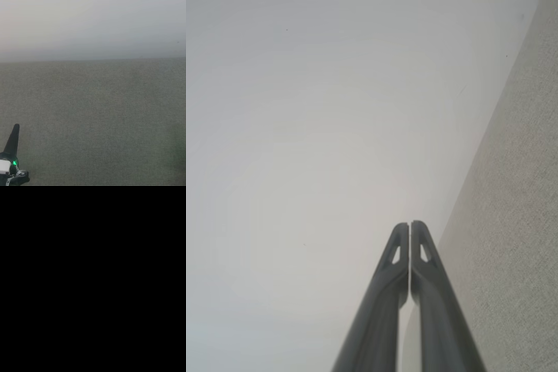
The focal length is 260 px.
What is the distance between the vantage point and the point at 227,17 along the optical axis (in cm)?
49.6

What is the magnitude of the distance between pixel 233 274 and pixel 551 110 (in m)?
0.926

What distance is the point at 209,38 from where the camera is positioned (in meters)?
0.510

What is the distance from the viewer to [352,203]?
2.294 ft

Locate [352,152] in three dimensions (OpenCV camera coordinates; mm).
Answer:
(-46, -83, 631)

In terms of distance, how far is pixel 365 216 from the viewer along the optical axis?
0.717 metres

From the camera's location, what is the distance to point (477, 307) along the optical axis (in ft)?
0.917

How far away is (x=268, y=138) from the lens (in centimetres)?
61.5

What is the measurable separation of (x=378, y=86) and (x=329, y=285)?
24.86 inches

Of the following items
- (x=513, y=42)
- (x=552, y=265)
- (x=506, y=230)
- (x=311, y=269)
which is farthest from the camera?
(x=311, y=269)

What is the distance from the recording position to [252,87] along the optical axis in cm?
56.1

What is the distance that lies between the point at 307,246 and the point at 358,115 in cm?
41.2

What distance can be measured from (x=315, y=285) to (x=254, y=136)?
49.6 centimetres

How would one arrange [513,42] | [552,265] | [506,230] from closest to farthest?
[552,265] → [506,230] → [513,42]

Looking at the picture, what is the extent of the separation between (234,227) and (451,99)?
0.660 meters

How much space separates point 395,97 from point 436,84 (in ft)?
0.310

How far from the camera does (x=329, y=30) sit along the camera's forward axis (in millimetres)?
509

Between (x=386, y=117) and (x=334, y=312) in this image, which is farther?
(x=334, y=312)

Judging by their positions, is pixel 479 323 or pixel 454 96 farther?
pixel 454 96

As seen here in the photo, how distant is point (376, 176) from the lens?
66.0 centimetres

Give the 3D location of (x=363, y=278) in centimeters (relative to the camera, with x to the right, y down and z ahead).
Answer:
(-2.8, 29.4, 82.4)

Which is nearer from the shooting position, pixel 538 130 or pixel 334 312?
pixel 538 130

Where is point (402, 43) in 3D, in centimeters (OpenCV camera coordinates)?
(6.0, -29.0, 50.8)
